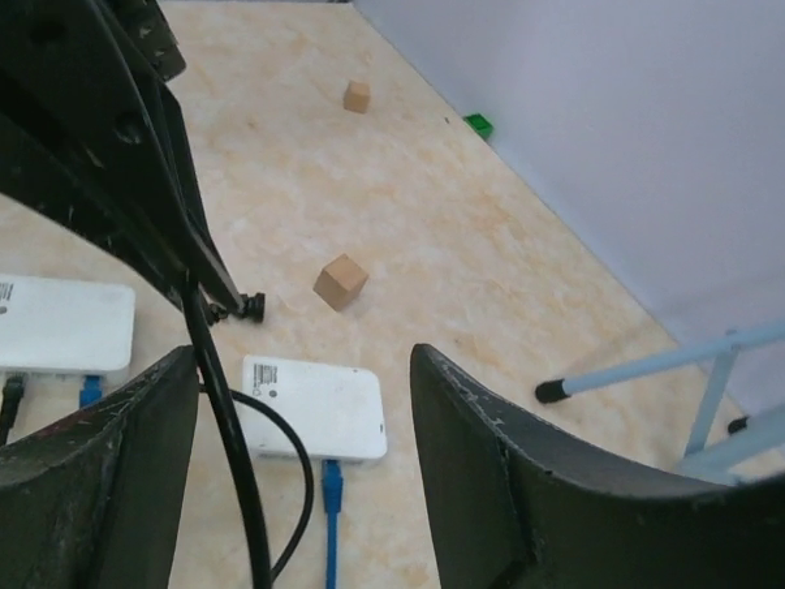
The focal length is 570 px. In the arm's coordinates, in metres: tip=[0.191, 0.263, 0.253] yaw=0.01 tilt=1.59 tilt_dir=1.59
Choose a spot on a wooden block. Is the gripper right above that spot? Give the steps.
Wooden block: at (341, 279)
Going straight down, the gripper lands at: (167, 580)
Gap right in the picture ≈ 0.097 m
Gap up in the picture ≈ 0.223 m
Picture right, in the arm's axes = (cos(yaw), sin(yaw)) = (cos(0.01), sin(0.01)) = (1.000, 0.010)
Picture up, in the arm's axes = (-sin(yaw), cos(yaw)) = (-0.010, 1.000)
Move = gap right × picture right + gap up × picture up = 0.097 × (1.000, 0.010) + 0.223 × (-0.010, 1.000) = (0.095, 0.224) m
New position = tip + move = (0.191, 0.263) + (0.095, 0.224) = (0.286, 0.487) m
Length of the move = √(0.095² + 0.224²) = 0.243 m
Lined up (within 0.02 m)? 0.243 ≥ 0.02, so no
